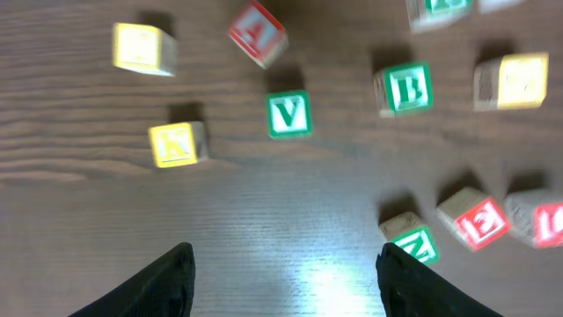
Query: If the picture were rotated 270 degrees clockwise, would the yellow block at (522, 76) appear above or below the red-lettered cube at (257, 31)?
Options: above | below
Result: above
Query: Which should a helper touch first if told to work through the objects from left to right in this photo, the small wooden cube at (179, 143) or the yellow block at (522, 76)?
Options: the small wooden cube | the yellow block
Result: the small wooden cube
Query: From the camera's view, which way would the small wooden cube at (179, 143) have to be slid to move it toward the gripper, right or left?
Options: right | left
Result: right
